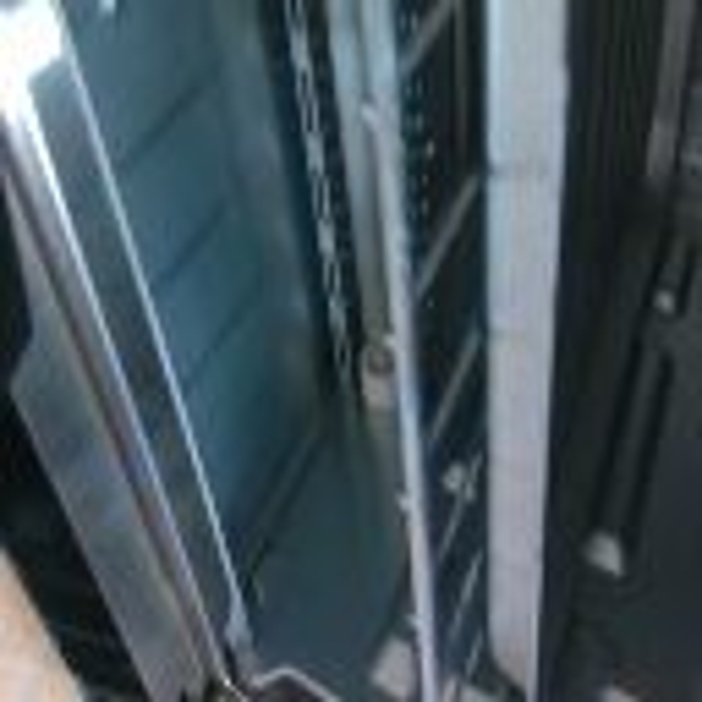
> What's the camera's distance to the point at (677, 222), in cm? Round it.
28 cm
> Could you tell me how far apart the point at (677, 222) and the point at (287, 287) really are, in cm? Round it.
17 cm
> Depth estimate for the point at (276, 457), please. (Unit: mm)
219 mm
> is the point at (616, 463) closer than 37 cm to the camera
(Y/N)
Y
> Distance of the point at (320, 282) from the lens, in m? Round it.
0.22 m
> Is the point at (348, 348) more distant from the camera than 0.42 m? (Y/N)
N
